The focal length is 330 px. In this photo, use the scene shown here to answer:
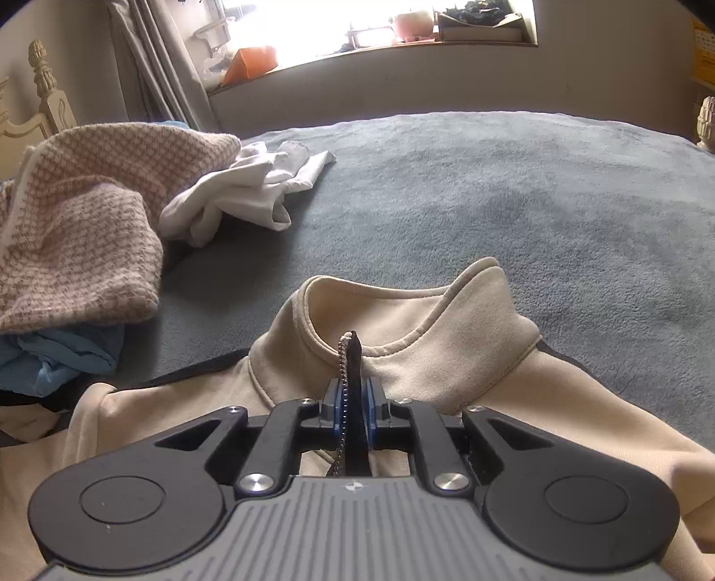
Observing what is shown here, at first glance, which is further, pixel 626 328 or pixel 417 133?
pixel 417 133

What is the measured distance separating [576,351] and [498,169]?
261mm

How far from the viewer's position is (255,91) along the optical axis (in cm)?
117.7

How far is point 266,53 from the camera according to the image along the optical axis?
1.165 meters

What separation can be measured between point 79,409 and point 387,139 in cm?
51.7

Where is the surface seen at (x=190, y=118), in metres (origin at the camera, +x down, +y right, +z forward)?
(-0.813, -0.705, 1.147)

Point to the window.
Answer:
(380, 17)

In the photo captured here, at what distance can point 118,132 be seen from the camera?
1.033 feet

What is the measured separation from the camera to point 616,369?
14.9cm

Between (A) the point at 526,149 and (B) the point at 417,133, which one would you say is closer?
(A) the point at 526,149

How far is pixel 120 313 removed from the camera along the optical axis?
231 millimetres

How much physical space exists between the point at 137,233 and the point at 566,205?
0.411 meters

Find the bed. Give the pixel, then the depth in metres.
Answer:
(491, 188), 0.311 metres

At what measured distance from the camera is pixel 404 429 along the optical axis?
0.290 feet

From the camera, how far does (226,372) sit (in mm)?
202

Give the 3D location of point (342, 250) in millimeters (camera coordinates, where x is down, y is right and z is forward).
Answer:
(-48, -10, 282)

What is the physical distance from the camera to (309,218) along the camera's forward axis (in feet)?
1.101

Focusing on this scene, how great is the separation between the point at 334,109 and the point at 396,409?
4.445 ft

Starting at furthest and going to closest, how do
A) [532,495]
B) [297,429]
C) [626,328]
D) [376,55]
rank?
[376,55] > [626,328] > [297,429] > [532,495]

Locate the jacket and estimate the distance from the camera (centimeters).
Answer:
(402,322), 17.8 centimeters
